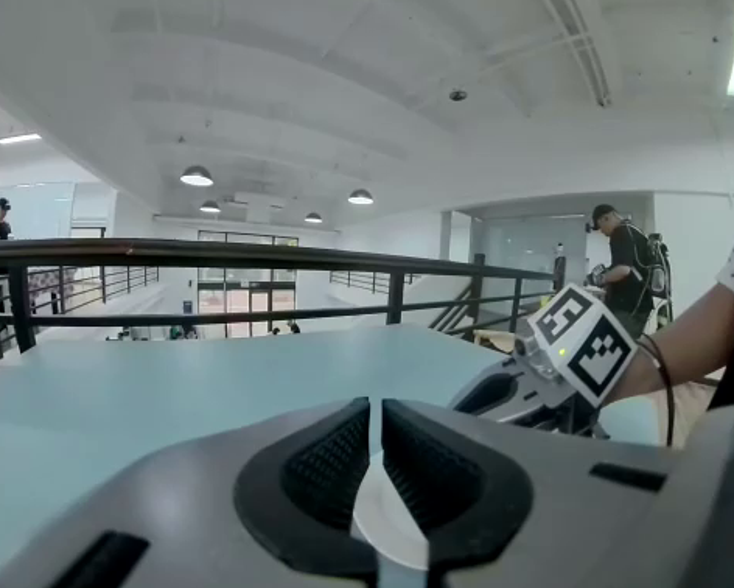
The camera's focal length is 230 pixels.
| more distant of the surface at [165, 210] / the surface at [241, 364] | The surface at [165, 210]. |
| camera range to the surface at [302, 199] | 20.9ft. |
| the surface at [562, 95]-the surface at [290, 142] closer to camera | The surface at [562, 95]. |
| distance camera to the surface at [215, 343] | 1.9ft. |
